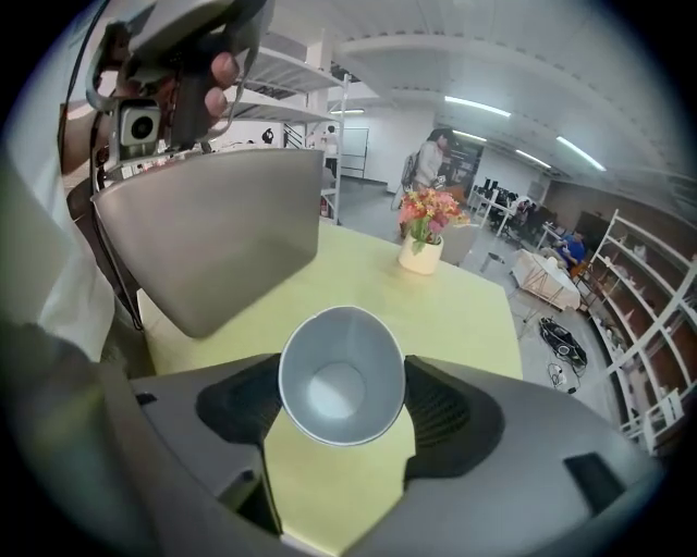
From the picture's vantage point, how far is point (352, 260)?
40.8 centimetres

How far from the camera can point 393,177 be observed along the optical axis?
5.212 meters

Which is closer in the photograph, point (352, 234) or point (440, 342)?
point (440, 342)

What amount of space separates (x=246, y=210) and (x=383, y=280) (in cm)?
29.4

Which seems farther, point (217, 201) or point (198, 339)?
point (198, 339)

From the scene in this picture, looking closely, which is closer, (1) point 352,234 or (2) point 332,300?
(2) point 332,300

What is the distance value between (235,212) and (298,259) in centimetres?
17.7

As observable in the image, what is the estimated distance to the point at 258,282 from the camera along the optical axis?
27.3 centimetres

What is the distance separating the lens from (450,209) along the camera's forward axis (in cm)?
27.8

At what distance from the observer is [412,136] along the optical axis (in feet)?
13.514

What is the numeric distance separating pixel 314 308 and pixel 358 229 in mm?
2594

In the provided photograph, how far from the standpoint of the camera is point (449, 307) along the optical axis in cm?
30.8

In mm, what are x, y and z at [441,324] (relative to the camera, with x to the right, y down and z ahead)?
(183, 92, 274)

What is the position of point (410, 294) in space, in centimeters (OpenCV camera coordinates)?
(13.9, 3.9, 33.1)

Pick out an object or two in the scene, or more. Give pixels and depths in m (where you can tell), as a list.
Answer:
- basket (219, 229): 0.176 m
- cup (328, 381)

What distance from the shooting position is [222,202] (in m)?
0.165

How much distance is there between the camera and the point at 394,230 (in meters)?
2.831

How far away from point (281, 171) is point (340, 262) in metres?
0.238
